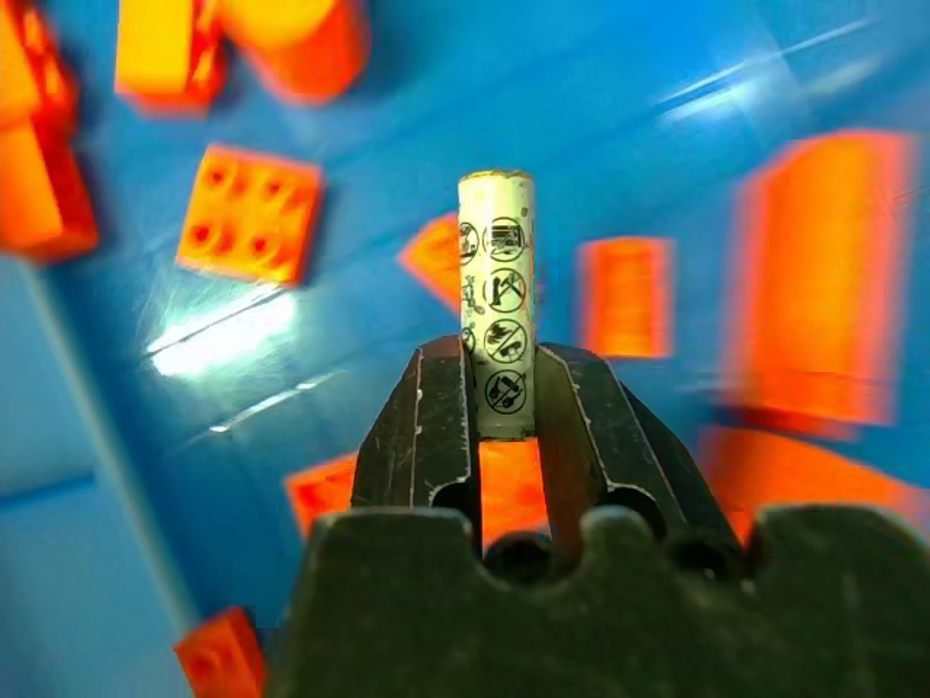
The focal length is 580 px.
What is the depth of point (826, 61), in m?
0.155
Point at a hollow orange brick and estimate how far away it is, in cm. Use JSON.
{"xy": [169, 51], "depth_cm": 13.9}
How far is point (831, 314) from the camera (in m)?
0.128
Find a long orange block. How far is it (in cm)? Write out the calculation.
Pixel: (47, 217)
Endpoints: (48, 135), (48, 261)
Apparent span = 261 - 135 = 126 px
True span: about 3.2 cm
Distance from the camera = focal length * true span / apparent span = 580 * 3.2 / 126 = 14.7 cm
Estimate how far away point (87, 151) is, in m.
0.153
